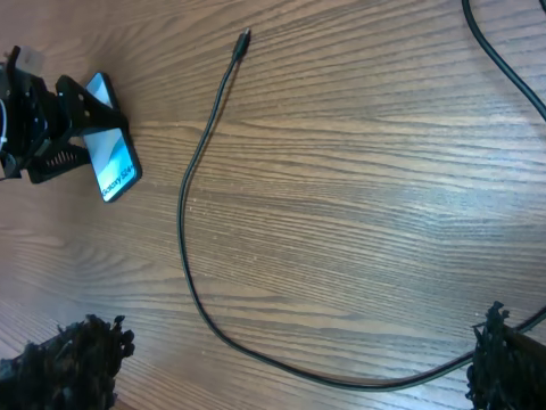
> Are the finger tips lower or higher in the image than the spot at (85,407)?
higher
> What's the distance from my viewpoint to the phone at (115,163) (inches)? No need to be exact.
18
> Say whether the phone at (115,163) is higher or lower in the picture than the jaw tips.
higher
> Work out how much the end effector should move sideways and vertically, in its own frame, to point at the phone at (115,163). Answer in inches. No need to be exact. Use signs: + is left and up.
[9, -3]
